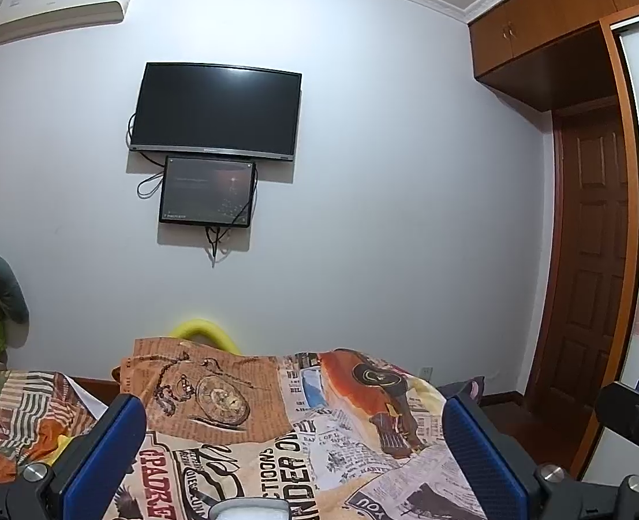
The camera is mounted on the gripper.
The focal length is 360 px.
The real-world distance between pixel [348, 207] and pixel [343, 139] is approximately 1.1 ft.
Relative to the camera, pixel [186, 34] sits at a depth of 4.7 ft.
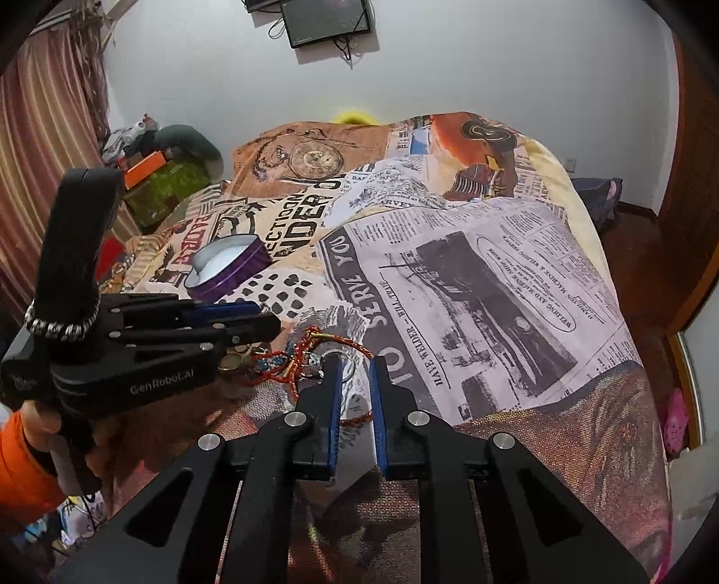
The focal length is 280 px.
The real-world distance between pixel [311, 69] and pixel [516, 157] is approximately 3.9 ft.
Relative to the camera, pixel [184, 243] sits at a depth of 1.2 ft.
